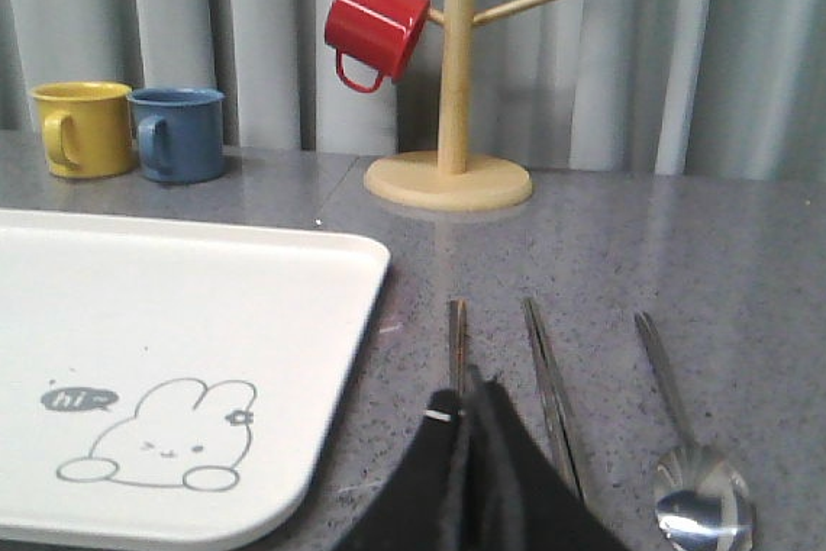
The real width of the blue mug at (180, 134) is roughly 6.6 cm.
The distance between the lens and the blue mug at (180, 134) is 57.6 cm.
